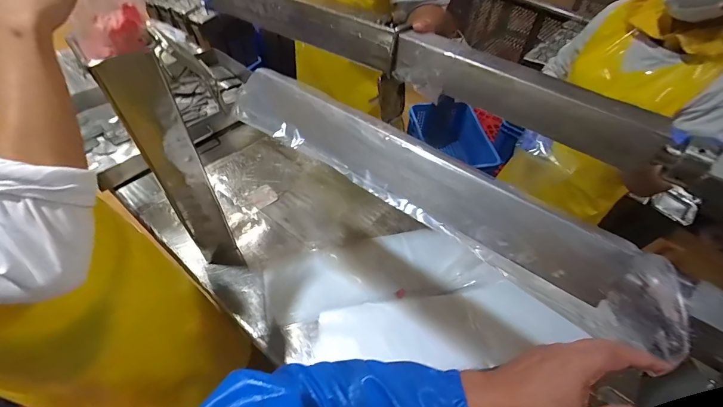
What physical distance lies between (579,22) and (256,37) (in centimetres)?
159.7

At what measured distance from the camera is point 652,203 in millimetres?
1110

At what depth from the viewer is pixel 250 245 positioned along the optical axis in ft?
3.417

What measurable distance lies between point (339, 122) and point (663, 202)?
1125 mm

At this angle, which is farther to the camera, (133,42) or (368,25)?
(368,25)

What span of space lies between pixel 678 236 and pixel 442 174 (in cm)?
226.5

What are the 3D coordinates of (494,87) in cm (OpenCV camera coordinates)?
(23.9, -20.8, 63.2)

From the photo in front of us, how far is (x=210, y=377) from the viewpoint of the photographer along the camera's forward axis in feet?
3.373

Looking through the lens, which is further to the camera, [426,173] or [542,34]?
[542,34]

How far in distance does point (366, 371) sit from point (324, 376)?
44 mm

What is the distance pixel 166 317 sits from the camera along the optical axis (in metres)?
0.874

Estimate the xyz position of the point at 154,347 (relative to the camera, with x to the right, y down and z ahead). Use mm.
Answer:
(-510, 354, 869)

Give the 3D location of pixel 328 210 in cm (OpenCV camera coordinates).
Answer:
(-11.0, 2.5, 117.3)

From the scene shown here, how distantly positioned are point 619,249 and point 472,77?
0.393 m

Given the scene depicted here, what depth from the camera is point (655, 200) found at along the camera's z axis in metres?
1.094

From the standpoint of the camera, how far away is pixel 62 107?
0.377 m

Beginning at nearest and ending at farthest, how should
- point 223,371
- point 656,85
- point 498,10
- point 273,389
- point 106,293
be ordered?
point 273,389, point 106,293, point 656,85, point 223,371, point 498,10

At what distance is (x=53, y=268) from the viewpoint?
1.140ft

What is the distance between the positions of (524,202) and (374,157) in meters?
0.211

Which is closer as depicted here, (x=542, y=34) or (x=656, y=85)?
(x=656, y=85)

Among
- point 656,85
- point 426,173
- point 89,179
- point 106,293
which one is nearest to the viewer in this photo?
point 89,179

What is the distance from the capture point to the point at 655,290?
37.7 cm

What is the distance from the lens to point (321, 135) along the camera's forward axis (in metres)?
0.561
